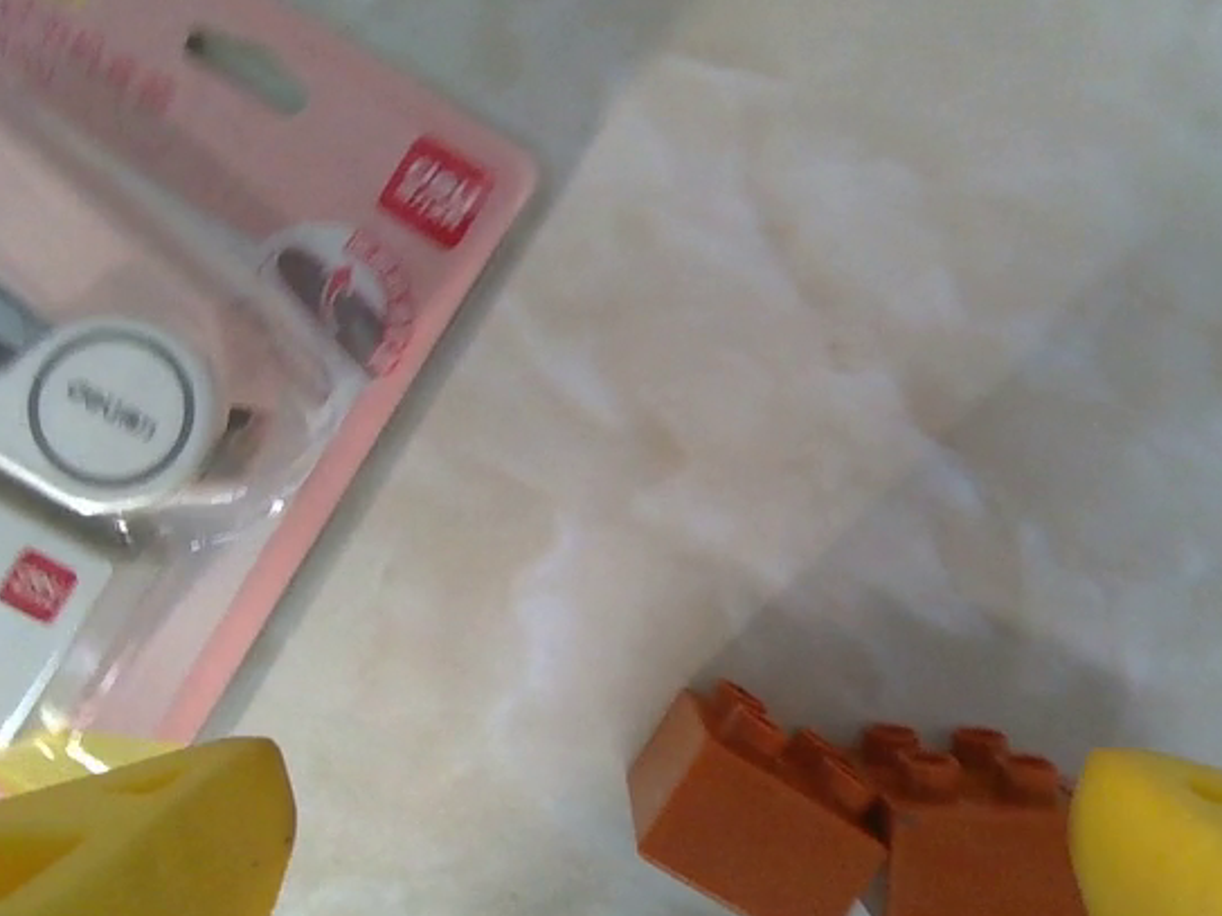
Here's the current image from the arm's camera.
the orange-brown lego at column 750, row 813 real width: 4.0 cm
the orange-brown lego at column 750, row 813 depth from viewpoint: 12.6 cm
